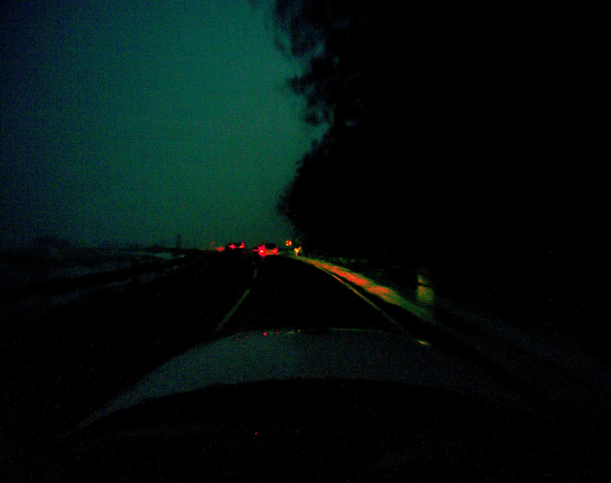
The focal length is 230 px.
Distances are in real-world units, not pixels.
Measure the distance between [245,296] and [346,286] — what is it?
327 centimetres

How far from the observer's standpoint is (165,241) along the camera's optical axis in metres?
55.0

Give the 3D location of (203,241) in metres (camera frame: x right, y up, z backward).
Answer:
(-21.51, -0.33, -46.11)

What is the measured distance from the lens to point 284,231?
24828mm

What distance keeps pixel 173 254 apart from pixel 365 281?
10956 millimetres

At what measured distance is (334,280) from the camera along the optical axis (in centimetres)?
851

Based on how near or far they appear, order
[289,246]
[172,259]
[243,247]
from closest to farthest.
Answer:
[172,259], [289,246], [243,247]

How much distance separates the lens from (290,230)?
996 inches

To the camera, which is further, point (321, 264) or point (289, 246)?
point (289, 246)

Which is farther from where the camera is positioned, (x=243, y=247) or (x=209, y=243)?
(x=209, y=243)

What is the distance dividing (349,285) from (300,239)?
18165 millimetres

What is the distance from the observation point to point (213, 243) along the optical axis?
46848mm

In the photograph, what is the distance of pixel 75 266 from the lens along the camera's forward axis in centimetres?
1640

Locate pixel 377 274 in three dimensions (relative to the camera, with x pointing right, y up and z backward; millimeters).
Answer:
(3431, -1700, -11549)

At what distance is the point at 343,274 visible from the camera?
9.43m

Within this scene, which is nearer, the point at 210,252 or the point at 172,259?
the point at 172,259

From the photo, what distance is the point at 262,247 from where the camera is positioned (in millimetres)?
20729

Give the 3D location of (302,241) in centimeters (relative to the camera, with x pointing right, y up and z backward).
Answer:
(-78, -11, -2542)

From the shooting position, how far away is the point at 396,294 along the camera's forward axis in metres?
5.84

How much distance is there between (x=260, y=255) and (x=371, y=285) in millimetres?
14864

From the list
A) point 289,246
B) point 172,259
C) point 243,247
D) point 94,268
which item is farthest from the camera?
point 243,247

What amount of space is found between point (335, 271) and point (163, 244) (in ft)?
187

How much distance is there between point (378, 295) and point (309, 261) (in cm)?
1015
